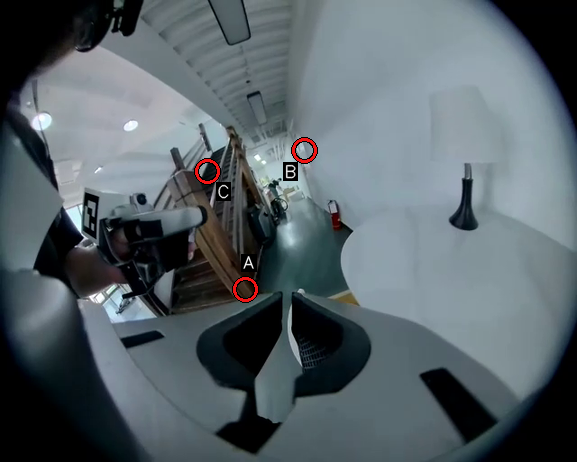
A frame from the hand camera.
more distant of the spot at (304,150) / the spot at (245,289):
The spot at (304,150)
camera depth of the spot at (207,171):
324 cm
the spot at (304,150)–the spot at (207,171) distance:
262 cm
